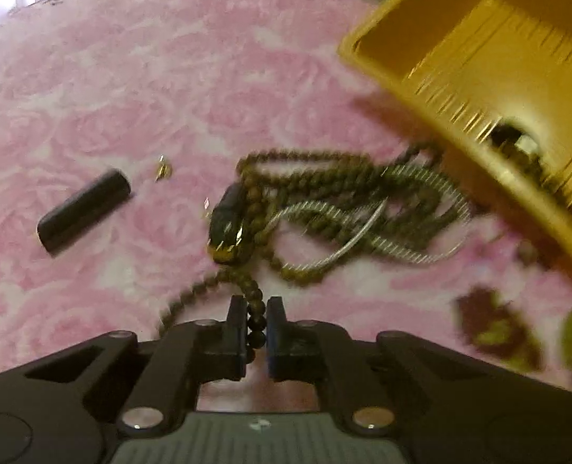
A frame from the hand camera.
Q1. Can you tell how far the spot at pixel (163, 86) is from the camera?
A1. approximately 0.387 m

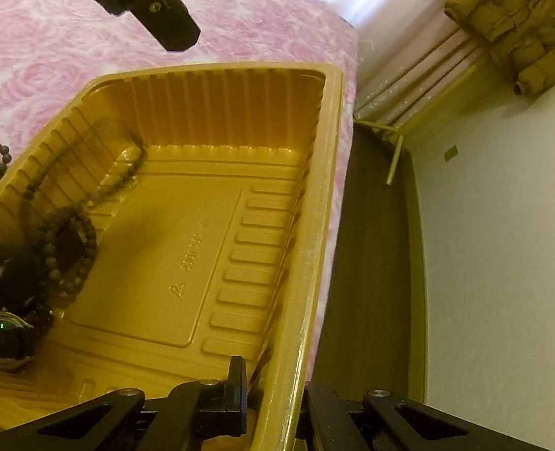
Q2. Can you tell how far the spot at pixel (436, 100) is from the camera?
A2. approximately 1.707 m

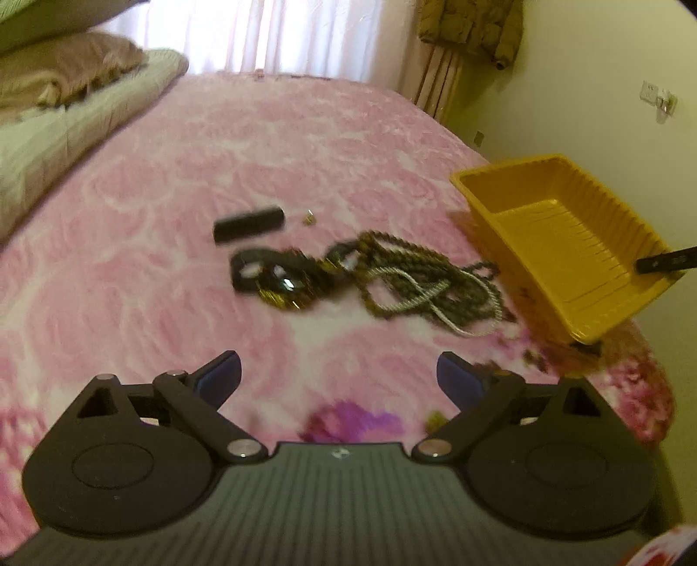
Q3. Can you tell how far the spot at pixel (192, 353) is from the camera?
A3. approximately 0.197 m

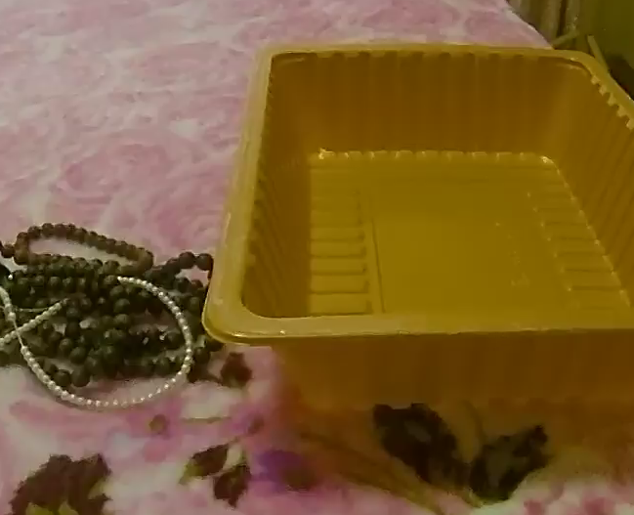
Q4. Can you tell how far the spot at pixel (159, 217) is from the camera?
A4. approximately 0.407 m

